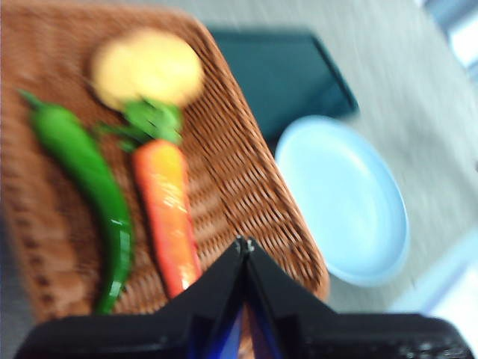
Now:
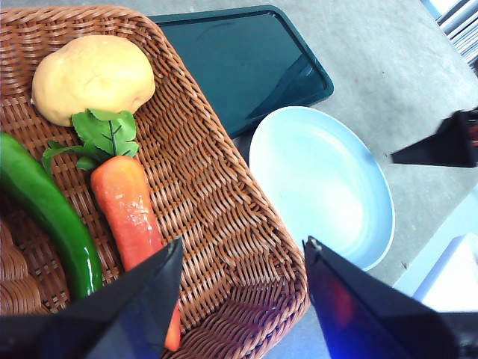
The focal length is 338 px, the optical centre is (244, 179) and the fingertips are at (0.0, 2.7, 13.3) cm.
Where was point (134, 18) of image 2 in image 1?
[189, 23]
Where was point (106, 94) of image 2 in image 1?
[157, 85]
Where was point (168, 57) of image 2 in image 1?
[215, 60]
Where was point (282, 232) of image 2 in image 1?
[304, 231]
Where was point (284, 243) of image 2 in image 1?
[305, 242]
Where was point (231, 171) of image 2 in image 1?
[261, 168]
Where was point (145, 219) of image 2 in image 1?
[179, 201]
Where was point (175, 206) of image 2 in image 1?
[203, 196]
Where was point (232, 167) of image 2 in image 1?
[262, 165]
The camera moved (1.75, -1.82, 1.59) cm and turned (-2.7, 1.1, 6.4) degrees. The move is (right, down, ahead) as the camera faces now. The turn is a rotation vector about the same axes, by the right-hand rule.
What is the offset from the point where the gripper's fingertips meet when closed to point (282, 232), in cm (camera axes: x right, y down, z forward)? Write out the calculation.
Same point in image 1: (304, 231)
Lens distortion: small
With the camera's turn undone = (304, 231) rotated by (2.7, -1.1, -6.4) degrees = (302, 208)
Parallax in y = 208 - 232 = -24 px
Pixels from centre = 208 - 179 = 29 px
Depth = (focal length · move down - pixels from centre · move ahead) / parallax = (338 · (-1.82) - 29 · 1.59) / (-24) = (-615.16 - 46.11) / (-24) = -661.27 / (-24) = 27.6 cm
Right of the camera = (x - centre x) · depth / focal length = (282 - 244) · 27.6 / 338 = 3.1 cm
Down from the camera = (y - centre y) · depth / focal length = (232 - 179) · 27.6 / 338 = 4.3 cm
From the fingertips = (right, down, depth) - fingertips = (3.1, 4.3, 27.6) - (0.0, 2.7, 13.3) = (3.1, 1.6, 14.3) cm
Is that point where the fingertips would close? no
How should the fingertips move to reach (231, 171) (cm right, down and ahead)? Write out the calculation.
Same point in image 1: (261, 168)
Lens distortion: small
With the camera's turn undone = (261, 168) rotated by (2.7, -1.1, -6.4) degrees = (252, 151)
Parallax in x = 252 - 231 = 21 px
Pixels from centre = 252 - 244 = 8 px
Depth = (focal length · move right - pixels from centre · move ahead) / parallax = (338 · 1.75 - 8 · 1.59) / 21 = (591.5 - 12.72) / 21 = 578.78 / 21 = 27.6 cm
Right of the camera = (x - centre x) · depth / focal length = (231 - 244) · 27.6 / 338 = -1.1 cm
Down from the camera = (y - centre y) · depth / focal length = (171 - 179) · 27.6 / 338 = -0.7 cm
From the fingertips = (right, down, depth) - fingertips = (-1.1, -0.7, 27.6) - (0.0, 2.7, 13.3) = (-1.1, -3.4, 14.3) cm
Is that point where the fingertips would close? no
